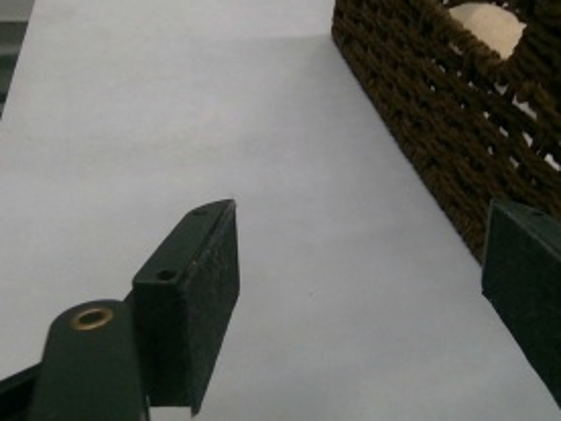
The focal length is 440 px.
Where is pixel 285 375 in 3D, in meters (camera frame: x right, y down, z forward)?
(0.002, 0.058, 0.156)

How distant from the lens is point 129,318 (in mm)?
67

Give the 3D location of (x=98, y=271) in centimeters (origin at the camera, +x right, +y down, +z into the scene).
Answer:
(-7.0, 2.4, 17.8)

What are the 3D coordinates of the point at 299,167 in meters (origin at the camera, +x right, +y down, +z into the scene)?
(0.010, -0.022, 0.226)

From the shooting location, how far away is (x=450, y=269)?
0.190 m

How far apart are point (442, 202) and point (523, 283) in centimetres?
13.4

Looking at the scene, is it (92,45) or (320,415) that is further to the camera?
(92,45)

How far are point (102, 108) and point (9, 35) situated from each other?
1.437 metres

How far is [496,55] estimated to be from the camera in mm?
167

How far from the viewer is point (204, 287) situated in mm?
79

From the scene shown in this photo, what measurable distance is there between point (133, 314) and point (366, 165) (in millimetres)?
178

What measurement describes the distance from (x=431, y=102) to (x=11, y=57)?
1.487 metres

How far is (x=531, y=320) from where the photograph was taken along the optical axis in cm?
8.0

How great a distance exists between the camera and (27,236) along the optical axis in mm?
186

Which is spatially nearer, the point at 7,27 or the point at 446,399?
the point at 446,399

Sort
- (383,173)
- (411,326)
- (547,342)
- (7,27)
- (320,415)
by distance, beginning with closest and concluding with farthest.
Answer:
(547,342) < (320,415) < (411,326) < (383,173) < (7,27)

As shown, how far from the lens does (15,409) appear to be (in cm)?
6.4

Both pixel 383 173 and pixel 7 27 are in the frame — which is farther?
pixel 7 27

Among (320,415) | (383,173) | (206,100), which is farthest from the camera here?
(206,100)

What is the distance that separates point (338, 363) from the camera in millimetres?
159

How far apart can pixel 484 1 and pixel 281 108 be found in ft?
0.622

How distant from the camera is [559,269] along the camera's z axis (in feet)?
0.236

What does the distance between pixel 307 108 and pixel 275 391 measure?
0.164 meters
